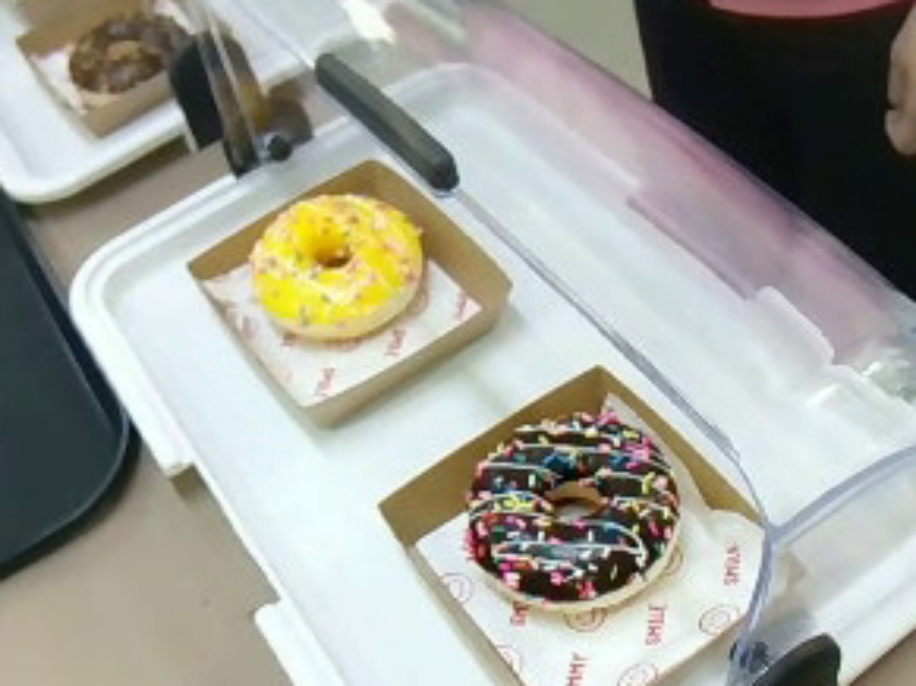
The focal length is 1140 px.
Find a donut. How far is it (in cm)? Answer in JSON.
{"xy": [577, 495], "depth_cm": 48.3}
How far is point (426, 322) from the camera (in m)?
0.608
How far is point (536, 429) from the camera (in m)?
0.511
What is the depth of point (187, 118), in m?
0.729
